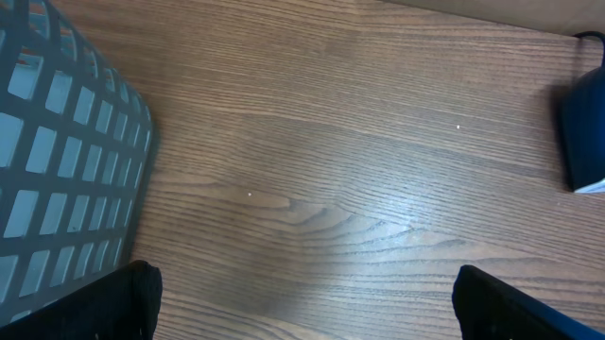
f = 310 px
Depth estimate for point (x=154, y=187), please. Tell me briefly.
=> Maybe 13.2 in.
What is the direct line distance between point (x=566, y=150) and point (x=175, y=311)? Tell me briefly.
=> Best guess: 17.7 in.
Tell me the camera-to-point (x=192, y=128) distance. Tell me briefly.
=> 13.6 in.
